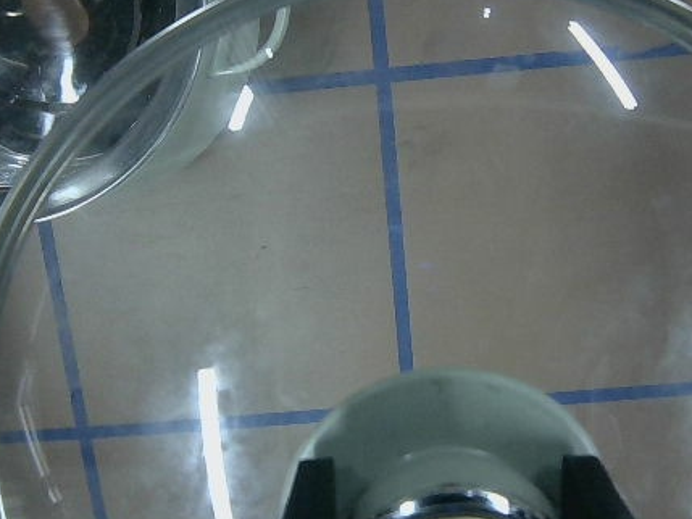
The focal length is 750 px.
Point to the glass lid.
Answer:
(516, 160)

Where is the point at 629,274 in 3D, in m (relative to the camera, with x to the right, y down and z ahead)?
(0.195, 0.011, 0.503)

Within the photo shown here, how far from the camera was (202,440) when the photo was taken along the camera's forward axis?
22.18 inches

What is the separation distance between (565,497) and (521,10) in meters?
0.384

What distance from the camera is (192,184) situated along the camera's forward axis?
1.689ft

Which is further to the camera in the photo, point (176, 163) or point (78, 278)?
point (78, 278)

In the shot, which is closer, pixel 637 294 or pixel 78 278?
pixel 637 294

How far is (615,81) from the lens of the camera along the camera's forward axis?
1.545ft

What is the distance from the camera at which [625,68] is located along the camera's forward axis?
18.43 inches

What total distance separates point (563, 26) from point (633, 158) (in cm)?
9.9

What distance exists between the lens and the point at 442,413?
0.164m

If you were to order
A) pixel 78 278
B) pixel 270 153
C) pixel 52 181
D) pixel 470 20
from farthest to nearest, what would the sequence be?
pixel 78 278
pixel 270 153
pixel 470 20
pixel 52 181

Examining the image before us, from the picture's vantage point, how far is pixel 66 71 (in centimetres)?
46.2

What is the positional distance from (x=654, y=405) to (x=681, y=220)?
0.135 meters

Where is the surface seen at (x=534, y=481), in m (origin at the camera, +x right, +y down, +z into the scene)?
(0.039, 0.046, 0.156)

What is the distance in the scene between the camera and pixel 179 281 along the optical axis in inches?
21.00

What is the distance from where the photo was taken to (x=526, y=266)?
1.667 feet

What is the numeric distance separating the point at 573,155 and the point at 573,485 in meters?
0.376
